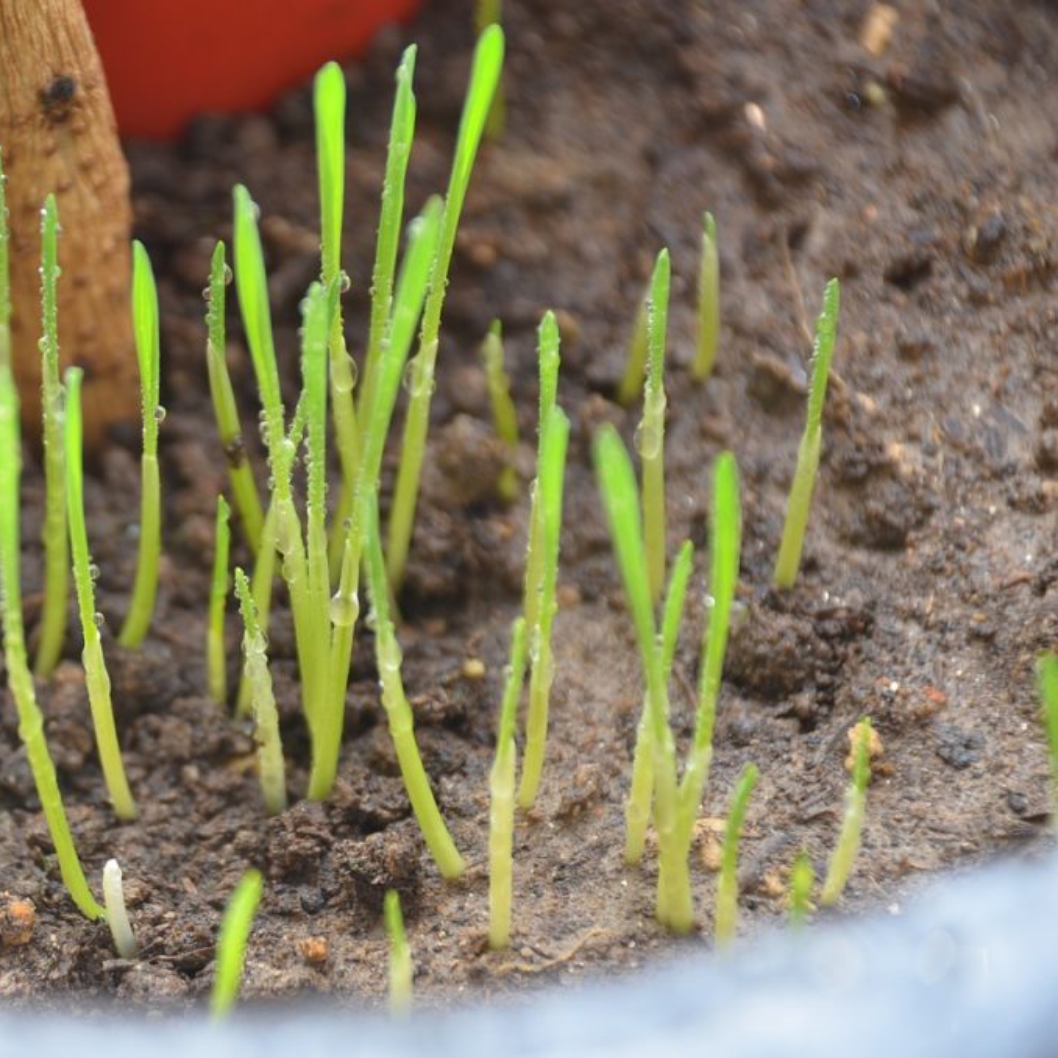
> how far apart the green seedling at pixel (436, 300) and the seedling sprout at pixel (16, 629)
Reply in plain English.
The green seedling at pixel (436, 300) and the seedling sprout at pixel (16, 629) sit about 6.9 centimeters from each other.
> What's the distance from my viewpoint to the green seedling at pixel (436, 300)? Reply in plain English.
The camera sees the green seedling at pixel (436, 300) at a depth of 32.2 centimeters.
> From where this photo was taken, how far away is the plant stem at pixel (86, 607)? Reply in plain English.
The camera sees the plant stem at pixel (86, 607) at a depth of 30.9 centimeters.
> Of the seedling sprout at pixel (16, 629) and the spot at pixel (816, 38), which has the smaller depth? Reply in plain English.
Comparing how far the seedling sprout at pixel (16, 629) and the spot at pixel (816, 38) are from the camera, the nearer is the seedling sprout at pixel (16, 629).
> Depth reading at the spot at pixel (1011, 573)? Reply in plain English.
The distance between the lens and the spot at pixel (1011, 573) is 34.8 centimeters.
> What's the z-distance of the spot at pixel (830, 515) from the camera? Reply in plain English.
The depth of the spot at pixel (830, 515) is 36.4 centimeters.
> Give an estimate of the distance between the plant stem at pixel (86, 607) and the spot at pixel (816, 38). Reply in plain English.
The vector from the plant stem at pixel (86, 607) to the spot at pixel (816, 38) has a length of 17.0 centimeters.
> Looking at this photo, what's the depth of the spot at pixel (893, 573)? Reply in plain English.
The range from the camera to the spot at pixel (893, 573) is 35.6 centimeters.
